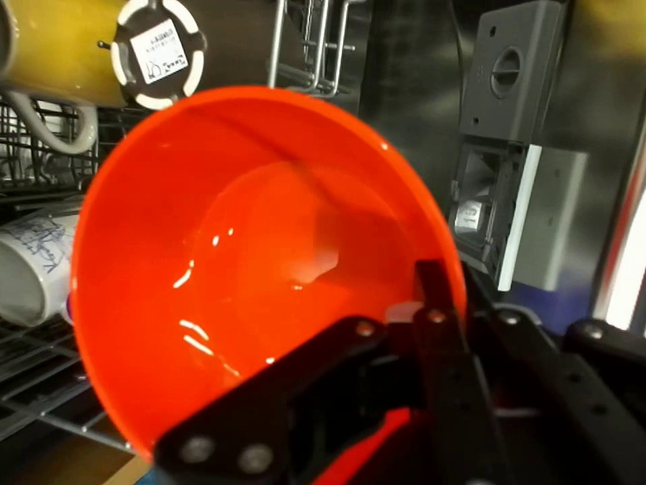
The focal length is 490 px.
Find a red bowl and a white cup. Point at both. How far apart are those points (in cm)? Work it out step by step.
Red bowl: pixel (262, 221), depth ≈ 19.9 cm
White cup: pixel (19, 254), depth ≈ 36.0 cm
Offset in the image plane ≈ 20.8 cm
Depth offset = 36.0 - 19.9 = 16.1 cm
Total distance = sqrt(offset in the image plane^2 + depth offset^2) = sqrt(20.8^2 + 16.1^2) = 26.3 cm
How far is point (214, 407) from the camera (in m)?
0.093
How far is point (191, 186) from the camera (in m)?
0.189
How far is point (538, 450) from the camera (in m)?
0.085
